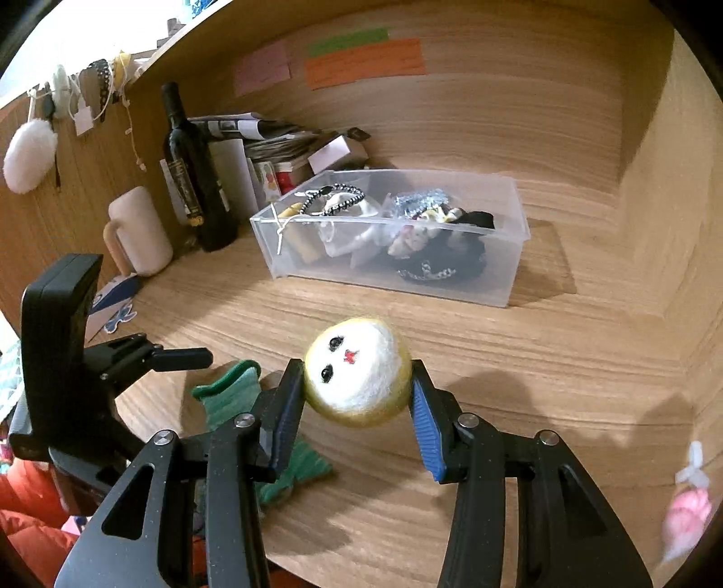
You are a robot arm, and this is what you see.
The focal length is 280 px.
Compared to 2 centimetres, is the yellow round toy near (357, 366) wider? yep
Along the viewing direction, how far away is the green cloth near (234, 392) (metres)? 0.175 metres
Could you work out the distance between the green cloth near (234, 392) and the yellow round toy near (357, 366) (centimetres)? 12.2 centimetres
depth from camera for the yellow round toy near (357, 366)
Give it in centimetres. 9.7 centimetres
